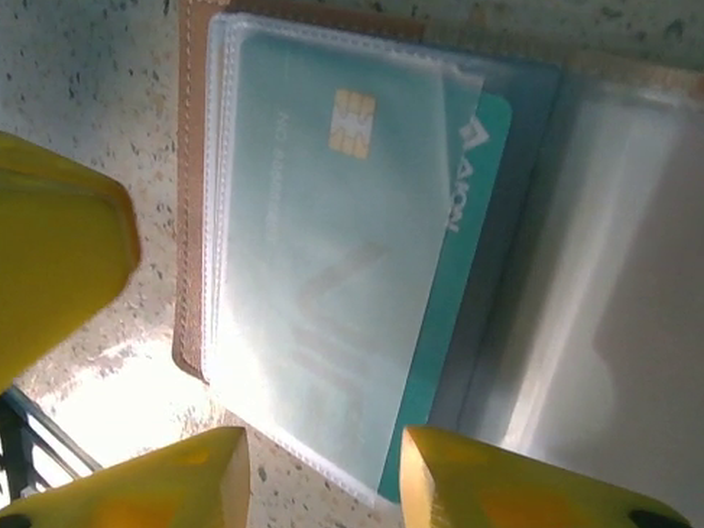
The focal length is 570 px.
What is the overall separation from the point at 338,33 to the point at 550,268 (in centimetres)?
5.2

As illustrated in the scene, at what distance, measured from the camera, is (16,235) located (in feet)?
0.224

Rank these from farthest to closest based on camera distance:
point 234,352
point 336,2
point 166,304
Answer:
point 166,304 > point 234,352 > point 336,2

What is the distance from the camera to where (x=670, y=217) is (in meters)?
0.081

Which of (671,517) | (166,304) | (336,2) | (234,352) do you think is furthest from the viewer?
(166,304)

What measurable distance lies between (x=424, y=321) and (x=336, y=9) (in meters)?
0.062

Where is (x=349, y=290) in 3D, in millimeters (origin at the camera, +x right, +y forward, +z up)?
(-1, 109, -5)

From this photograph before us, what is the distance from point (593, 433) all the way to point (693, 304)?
0.027 meters

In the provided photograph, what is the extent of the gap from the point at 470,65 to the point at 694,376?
55mm

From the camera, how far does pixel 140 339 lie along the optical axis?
0.185 m

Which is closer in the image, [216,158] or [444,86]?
[444,86]

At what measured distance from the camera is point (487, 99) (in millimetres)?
84

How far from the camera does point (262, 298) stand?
125mm

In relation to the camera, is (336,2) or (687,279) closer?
(687,279)

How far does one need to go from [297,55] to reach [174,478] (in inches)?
2.81

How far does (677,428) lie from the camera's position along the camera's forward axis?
3.42 inches

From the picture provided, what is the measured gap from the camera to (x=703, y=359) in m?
0.082

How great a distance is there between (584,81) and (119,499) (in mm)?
89

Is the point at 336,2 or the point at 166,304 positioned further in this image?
the point at 166,304

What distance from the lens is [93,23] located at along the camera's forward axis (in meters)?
0.149

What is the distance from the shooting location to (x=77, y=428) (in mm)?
238

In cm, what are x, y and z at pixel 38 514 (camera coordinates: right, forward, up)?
(-3.6, 6.2, -2.8)

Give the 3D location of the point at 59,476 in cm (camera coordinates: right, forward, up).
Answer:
(-14.1, 26.6, -10.3)
